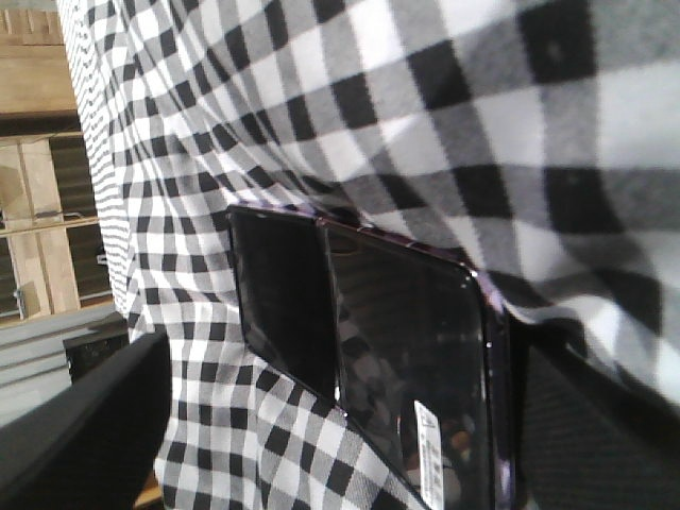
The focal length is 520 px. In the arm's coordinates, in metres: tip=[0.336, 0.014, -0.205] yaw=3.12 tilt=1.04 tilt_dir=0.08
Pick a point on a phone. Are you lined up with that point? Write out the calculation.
Phone: pixel (414, 372)
Spot straight below the gripper: (421, 340)
Offset right in the image ~ 0.000 m
Offset up in the image ~ -0.010 m
Image right, in the arm's axes = (cos(yaw), sin(yaw)) = (cos(3.12), sin(3.12)) = (-1.000, 0.022)
Image up, in the arm's axes = (-sin(yaw), cos(yaw)) = (-0.022, -1.000)
Move = offset right * image right + offset up * image up = 0.000 * (-1.000, 0.022) + (-0.010) * (-0.022, -1.000) = (0.000, 0.010) m
Goal = tip + move = (0.336, 0.014) + (0.000, 0.010) = (0.336, 0.024) m
Length of the move = sqrt(0.000**2 + 0.010**2) = 0.010 m
Lined up (within 0.02 m)? 0.010 < 0.02, so yes
